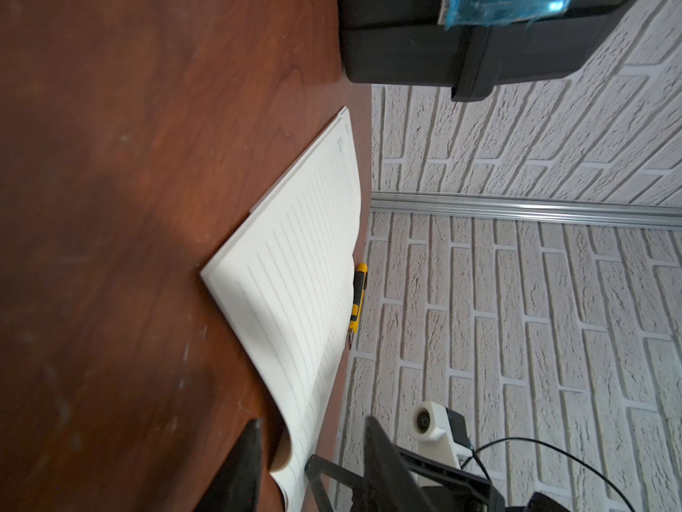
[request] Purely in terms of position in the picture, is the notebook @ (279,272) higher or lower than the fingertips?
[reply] In the picture, the notebook @ (279,272) appears higher than the fingertips.
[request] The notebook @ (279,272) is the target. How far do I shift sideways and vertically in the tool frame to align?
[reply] The sideways and vertical offset from the gripper's axis to the notebook @ (279,272) is 1.7 cm to the left and 2.3 cm up.
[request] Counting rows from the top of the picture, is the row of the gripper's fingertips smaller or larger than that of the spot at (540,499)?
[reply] The row number is smaller for the gripper's fingertips.
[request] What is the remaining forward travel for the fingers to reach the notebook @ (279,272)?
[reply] Approx. 5.7 cm.
